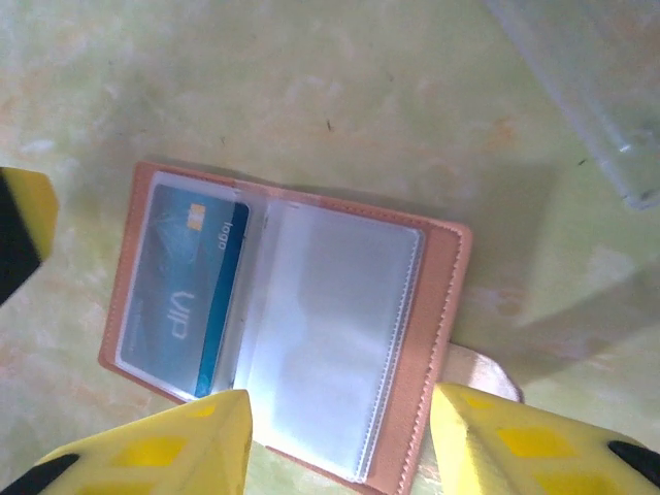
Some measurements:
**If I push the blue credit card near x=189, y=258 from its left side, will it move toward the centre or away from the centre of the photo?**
Toward the centre

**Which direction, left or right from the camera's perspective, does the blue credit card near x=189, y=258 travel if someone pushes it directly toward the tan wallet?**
Right

